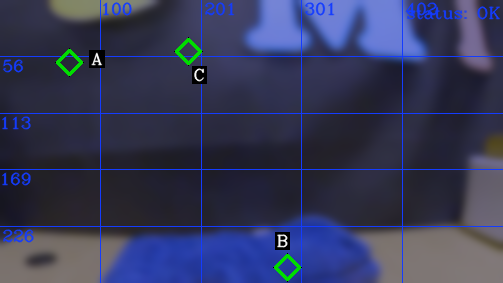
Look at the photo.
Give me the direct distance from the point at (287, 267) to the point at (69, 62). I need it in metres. 0.571 metres
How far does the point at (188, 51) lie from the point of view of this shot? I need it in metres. 0.559 metres
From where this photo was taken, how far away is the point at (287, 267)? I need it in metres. 0.351 metres
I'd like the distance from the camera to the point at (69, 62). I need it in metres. 0.526 metres
